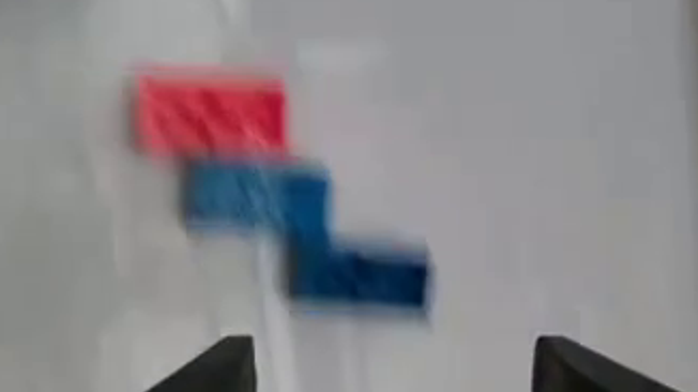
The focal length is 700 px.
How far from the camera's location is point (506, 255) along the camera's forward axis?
1.234 ft

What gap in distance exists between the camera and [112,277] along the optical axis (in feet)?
0.989

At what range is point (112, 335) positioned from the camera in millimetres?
300

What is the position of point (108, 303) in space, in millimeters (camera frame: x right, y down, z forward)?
(-106, 47, 300)

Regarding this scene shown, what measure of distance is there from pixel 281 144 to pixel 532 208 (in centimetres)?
15.1

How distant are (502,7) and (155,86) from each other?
0.194 m

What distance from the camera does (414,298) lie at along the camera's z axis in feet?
1.101

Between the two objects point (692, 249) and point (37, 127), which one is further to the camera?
point (692, 249)

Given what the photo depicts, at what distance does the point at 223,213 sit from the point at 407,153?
10.6 cm

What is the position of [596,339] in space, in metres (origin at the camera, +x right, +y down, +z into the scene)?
(0.140, 0.082, 0.395)

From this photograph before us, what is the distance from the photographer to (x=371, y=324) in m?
0.345

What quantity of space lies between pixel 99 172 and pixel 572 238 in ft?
0.827

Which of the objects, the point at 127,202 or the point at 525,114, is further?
the point at 525,114

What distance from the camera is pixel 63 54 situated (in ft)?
0.988

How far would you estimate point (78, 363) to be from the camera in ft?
0.963

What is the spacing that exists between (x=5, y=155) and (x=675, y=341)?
1.233 ft

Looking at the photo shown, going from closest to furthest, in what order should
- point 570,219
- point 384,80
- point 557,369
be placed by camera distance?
point 557,369 → point 384,80 → point 570,219

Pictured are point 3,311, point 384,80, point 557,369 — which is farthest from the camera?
point 384,80

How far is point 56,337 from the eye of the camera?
0.956 ft

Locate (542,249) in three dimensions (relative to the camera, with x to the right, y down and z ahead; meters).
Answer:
(0.105, 0.030, 0.385)

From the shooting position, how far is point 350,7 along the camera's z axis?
0.352 metres

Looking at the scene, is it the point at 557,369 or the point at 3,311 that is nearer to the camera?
the point at 557,369

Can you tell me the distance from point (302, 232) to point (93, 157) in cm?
9.7
